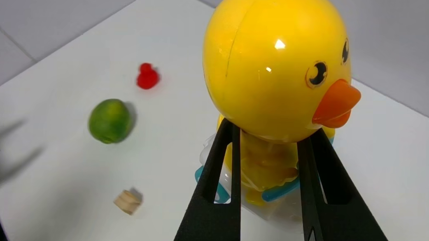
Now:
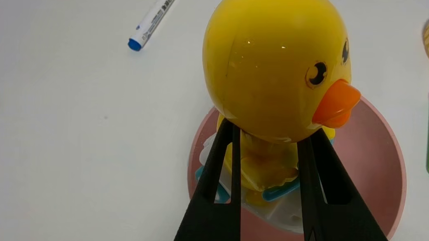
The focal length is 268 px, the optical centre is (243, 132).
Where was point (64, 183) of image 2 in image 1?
out of view
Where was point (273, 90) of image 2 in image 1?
moved
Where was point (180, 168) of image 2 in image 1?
out of view
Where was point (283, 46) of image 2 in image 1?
moved
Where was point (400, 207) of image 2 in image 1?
out of view
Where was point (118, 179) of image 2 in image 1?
out of view
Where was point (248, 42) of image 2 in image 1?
moved
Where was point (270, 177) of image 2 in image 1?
moved
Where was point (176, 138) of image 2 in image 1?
out of view
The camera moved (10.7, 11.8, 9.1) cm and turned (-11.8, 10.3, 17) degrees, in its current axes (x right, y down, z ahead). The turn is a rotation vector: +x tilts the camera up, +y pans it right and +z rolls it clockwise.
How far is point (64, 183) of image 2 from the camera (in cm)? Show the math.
Same point in image 1: out of view, so can't triangulate
Depth ≈ 28.2 cm
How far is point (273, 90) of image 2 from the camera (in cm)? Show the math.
Same point in image 1: it moved, so can't triangulate
Depth ≈ 8.4 cm
